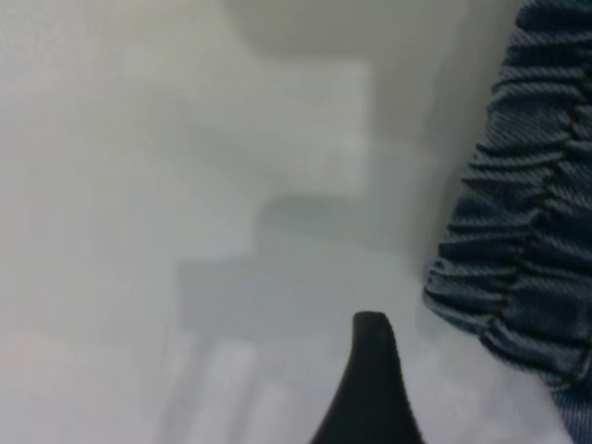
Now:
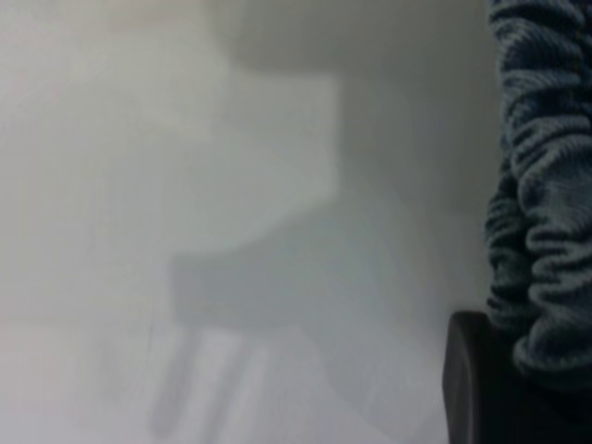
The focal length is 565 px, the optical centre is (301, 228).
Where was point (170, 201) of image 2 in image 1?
[182, 201]
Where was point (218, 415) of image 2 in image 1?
[236, 430]
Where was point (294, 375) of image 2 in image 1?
[318, 389]
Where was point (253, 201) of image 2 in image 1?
[273, 201]
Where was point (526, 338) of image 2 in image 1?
on the gripper
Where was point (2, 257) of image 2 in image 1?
[2, 261]
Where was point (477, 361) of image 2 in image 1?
on the gripper
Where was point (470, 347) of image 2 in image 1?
on the gripper
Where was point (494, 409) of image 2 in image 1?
on the gripper
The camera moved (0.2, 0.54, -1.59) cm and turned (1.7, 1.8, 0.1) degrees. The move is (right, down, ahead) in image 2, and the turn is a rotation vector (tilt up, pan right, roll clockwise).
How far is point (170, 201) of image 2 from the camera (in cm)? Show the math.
Same point in image 1: (182, 201)
Lens distortion: small
With the camera's turn undone = (182, 201) rotated by (-1.7, -1.8, -0.1) degrees = (163, 218)
Shift in y = 218 − 201 = 17 px
Pixels from centre = 218 − 228 = -10 px
Depth = (focal length × move down − pixels from centre × move ahead) ÷ shift = (565 × 0.54 − (-10) × (-1.59)) ÷ 17 = (305.1 − 15.9) ÷ 17 = 289.2 ÷ 17 = 17.0 cm
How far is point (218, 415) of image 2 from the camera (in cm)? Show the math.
Same point in image 1: (236, 430)
Lens distortion: small
With the camera's turn undone = (236, 430) rotated by (-1.7, -1.8, -0.1) degrees = (217, 450)
Shift in y = 450 − 415 = 35 px
Pixels from centre = 450 − 228 = 222 px
Depth = (focal length × move down − pixels from centre × move ahead) ÷ shift = (565 × 0.54 − 222 × (-1.59)) ÷ 35 = (305.1 − (-352.98)) ÷ 35 = 658.08 ÷ 35 = 18.8 cm
